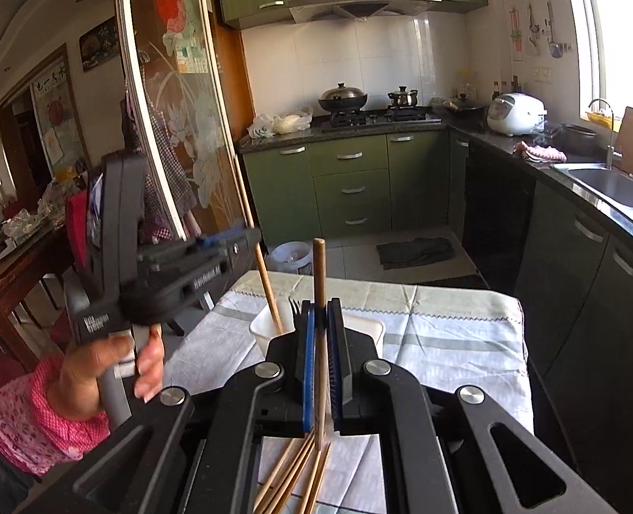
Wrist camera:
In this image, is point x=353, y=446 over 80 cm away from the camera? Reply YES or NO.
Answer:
NO.
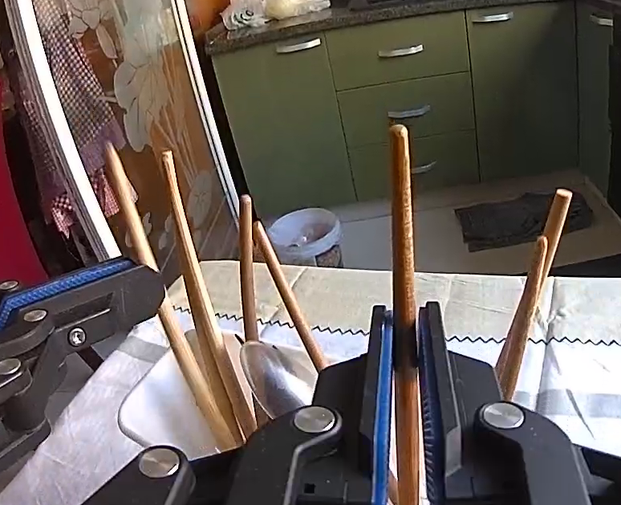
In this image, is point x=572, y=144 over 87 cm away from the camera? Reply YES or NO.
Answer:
YES.
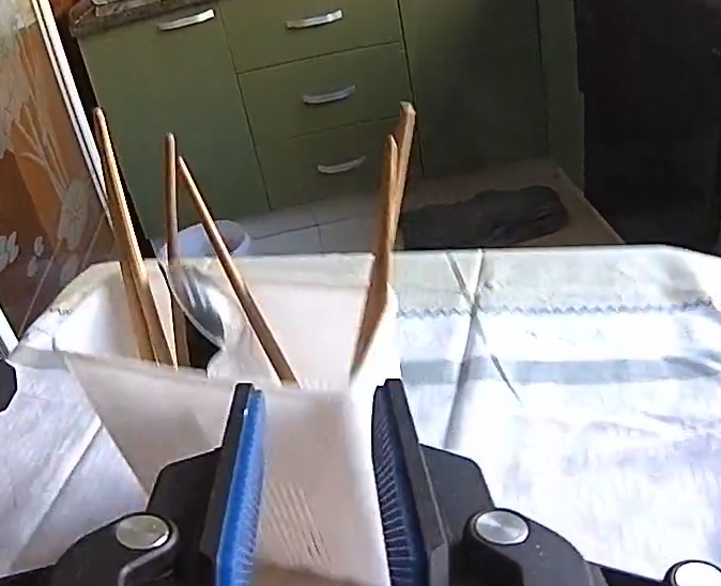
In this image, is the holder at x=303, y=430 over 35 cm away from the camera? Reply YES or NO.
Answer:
NO.
